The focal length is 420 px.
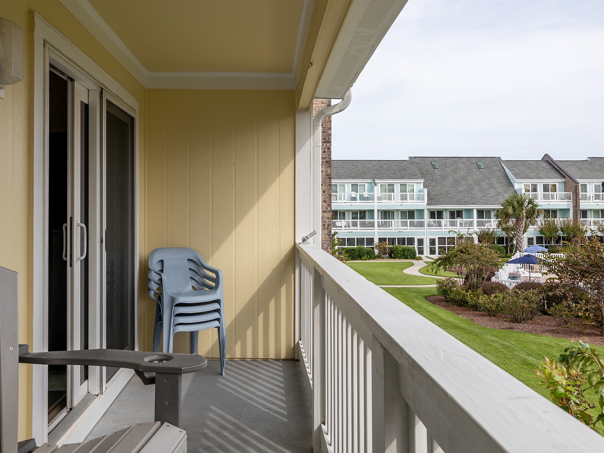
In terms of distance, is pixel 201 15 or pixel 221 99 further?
pixel 221 99

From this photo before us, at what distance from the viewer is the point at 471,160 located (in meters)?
15.0

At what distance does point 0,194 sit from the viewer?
5.53ft

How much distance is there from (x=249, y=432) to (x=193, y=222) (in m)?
1.86

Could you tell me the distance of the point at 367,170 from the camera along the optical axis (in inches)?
718

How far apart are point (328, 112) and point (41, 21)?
7.40 ft

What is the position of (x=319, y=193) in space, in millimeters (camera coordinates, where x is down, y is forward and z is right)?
(-294, 3748, 153)

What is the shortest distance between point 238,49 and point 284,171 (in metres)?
1.06

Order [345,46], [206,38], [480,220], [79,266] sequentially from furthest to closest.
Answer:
[480,220], [206,38], [79,266], [345,46]

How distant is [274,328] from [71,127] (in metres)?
2.24

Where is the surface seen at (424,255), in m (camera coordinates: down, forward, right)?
(1.18, 17.27, 4.95)

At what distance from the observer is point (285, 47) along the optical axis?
3056 millimetres

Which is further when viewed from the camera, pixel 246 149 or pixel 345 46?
pixel 246 149

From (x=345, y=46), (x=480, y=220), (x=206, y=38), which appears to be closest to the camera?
(x=345, y=46)

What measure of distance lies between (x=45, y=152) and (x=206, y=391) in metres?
1.88

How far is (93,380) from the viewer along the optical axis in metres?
2.61

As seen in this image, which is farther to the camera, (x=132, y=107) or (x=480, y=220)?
(x=480, y=220)

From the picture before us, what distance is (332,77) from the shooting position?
262cm

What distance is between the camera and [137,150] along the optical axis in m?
3.44

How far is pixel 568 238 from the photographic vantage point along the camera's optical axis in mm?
7441

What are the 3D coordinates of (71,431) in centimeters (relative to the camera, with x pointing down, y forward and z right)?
(108, 221, -121)

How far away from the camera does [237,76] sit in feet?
12.0

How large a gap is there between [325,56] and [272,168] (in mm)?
1500
